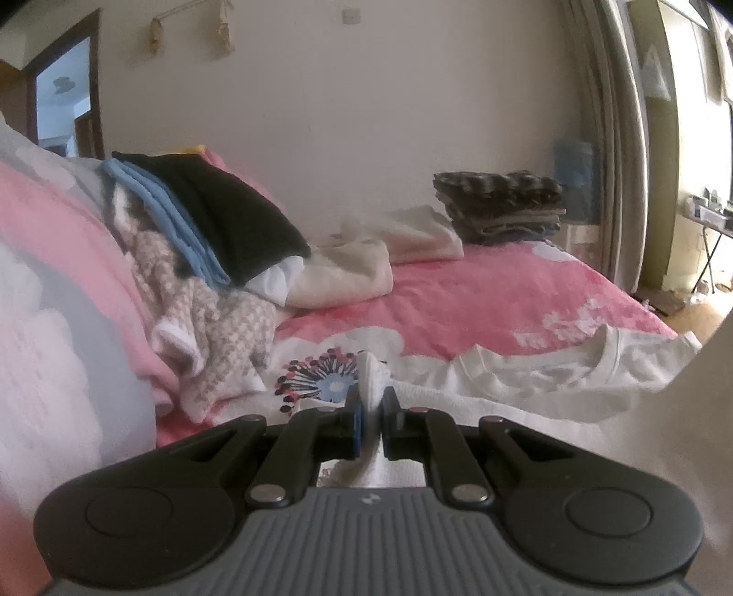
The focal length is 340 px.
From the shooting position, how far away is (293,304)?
0.456m

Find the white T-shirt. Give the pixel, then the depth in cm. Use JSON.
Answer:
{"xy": [549, 380], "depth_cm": 29.6}

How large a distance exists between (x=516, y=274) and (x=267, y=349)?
1.354 feet

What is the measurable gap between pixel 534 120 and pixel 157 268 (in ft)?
5.790

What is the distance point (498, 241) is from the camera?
2.232ft

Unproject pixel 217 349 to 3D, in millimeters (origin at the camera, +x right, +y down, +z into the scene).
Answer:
(-142, 31, 300)

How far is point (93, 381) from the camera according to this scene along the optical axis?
15.3cm

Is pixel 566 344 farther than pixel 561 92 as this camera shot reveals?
No

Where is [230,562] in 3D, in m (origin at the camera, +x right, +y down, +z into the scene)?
(-0.022, 0.038, 0.040)

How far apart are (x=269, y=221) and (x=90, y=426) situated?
347mm

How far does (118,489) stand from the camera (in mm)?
50

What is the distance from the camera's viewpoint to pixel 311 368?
0.376 m

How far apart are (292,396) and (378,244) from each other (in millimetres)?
288

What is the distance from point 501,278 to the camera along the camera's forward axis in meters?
0.531

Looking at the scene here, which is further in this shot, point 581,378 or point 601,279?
point 601,279

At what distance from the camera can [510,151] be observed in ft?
4.746

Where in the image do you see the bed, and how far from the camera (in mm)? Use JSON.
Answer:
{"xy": [480, 293], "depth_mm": 495}

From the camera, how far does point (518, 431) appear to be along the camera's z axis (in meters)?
0.083

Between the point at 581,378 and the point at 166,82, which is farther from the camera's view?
the point at 166,82
